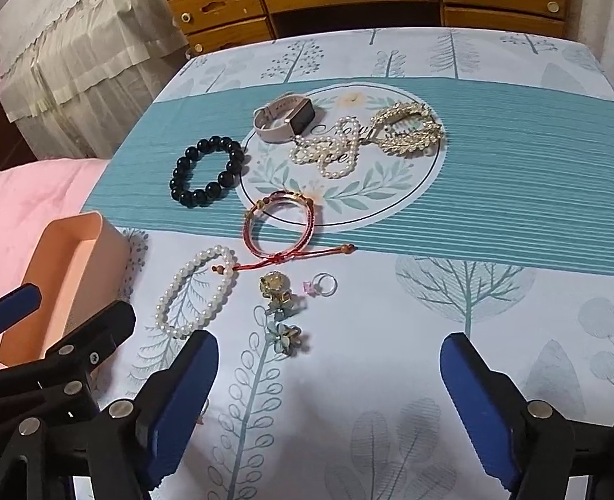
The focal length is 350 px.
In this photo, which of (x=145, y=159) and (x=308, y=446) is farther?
(x=145, y=159)

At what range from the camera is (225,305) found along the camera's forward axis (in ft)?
0.858

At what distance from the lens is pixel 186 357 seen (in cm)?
10.0

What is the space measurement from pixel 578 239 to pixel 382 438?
0.201m

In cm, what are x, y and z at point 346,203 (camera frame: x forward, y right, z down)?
(28.2, 3.2, -3.7)

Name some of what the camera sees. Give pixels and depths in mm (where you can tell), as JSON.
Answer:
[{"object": "clear ring", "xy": [324, 283]}, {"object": "flower earring", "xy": [284, 333], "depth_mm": 235}]

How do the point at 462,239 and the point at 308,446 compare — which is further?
the point at 462,239

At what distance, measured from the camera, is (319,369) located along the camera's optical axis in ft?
0.712

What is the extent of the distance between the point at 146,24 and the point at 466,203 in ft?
4.082

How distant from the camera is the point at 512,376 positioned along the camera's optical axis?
179mm

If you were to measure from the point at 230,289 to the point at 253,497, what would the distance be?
155 millimetres

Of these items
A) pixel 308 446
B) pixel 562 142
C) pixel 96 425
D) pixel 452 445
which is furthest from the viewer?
pixel 562 142

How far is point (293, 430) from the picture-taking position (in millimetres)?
200

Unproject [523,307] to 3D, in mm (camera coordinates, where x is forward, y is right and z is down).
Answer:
(198, 141, 38)

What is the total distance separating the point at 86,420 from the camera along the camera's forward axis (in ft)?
0.294

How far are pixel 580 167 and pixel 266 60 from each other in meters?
0.430

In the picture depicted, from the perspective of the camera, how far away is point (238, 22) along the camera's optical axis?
0.926 meters

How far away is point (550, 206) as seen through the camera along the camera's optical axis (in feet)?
0.748
